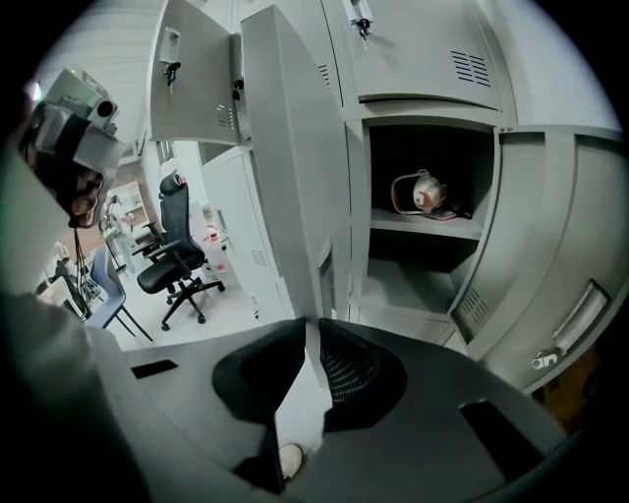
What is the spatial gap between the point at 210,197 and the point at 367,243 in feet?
1.999

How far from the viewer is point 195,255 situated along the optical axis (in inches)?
40.09

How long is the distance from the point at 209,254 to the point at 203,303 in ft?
1.508

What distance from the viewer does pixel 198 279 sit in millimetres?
1372

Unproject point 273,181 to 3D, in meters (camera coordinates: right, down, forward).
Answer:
(-0.023, -0.040, 0.080)

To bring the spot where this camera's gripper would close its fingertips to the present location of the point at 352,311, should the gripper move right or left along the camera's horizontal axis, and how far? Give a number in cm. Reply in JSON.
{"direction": "right", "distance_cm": 12.8}

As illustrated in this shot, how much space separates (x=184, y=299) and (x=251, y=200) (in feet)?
4.235

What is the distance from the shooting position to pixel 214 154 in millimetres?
472

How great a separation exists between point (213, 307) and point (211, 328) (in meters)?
0.229

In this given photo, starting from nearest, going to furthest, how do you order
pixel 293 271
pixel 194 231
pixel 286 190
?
pixel 286 190 < pixel 293 271 < pixel 194 231

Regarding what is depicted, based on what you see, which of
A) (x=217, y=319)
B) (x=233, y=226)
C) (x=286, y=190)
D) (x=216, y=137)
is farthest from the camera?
(x=217, y=319)

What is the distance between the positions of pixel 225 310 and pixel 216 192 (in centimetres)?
99.4

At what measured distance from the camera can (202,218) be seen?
4.224 feet

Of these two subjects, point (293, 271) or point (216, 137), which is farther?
point (216, 137)

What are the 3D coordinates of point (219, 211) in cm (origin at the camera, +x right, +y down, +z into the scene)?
(-38.0, -15.7, 53.0)

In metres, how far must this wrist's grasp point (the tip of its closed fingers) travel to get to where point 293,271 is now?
0.039

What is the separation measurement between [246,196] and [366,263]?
401 millimetres

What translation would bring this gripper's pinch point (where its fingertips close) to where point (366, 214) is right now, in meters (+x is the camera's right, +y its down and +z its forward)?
(0.114, -0.127, 0.183)

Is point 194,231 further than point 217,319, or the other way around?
point 194,231

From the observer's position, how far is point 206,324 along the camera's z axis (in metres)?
0.949

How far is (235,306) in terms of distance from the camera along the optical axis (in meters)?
1.111

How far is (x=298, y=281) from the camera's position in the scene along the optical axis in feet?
0.343

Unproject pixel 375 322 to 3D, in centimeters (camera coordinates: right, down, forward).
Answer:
(19.3, 22.5, 41.7)

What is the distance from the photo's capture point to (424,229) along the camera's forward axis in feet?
0.958

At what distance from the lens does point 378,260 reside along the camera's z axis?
54.7 cm

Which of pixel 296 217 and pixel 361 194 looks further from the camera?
pixel 361 194

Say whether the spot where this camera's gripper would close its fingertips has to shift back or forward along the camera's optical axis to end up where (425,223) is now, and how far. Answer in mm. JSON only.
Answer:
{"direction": "forward", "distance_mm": 191}
